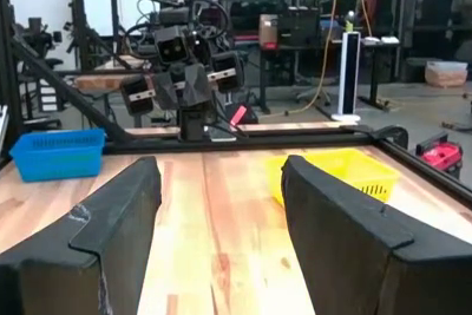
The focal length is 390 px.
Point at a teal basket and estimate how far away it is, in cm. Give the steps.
Location: (54, 155)
Endpoints: (13, 158), (102, 152)
Apparent span = √((102 - 13)² + (158 - 152)²) = 89 px
True span ≈ 14.1 cm
Distance from the camera = focal length · true span / apparent span = 390 · 14.1 / 89 = 61.8 cm
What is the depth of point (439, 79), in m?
4.582
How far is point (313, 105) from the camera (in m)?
4.016
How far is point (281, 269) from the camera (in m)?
0.406
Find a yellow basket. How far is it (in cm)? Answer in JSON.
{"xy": [348, 164], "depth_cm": 59.2}
